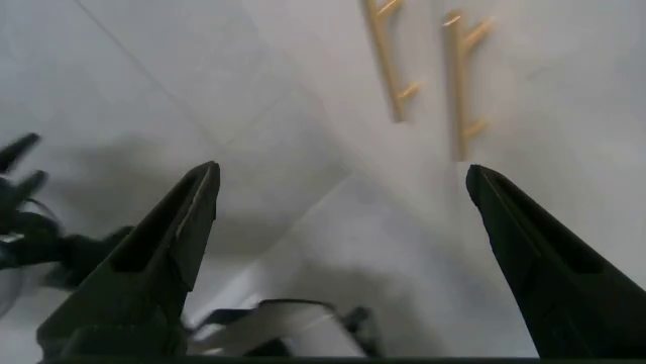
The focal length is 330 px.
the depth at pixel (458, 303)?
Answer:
746 mm.
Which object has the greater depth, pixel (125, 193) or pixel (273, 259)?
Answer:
Pixel (273, 259).
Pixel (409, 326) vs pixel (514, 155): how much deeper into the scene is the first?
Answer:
532 mm.
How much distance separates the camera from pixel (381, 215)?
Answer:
945 mm.
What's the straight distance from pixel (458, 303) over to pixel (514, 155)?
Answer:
607 mm.
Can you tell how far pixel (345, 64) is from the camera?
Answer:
384 mm.
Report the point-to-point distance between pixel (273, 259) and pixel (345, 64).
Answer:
778 mm.
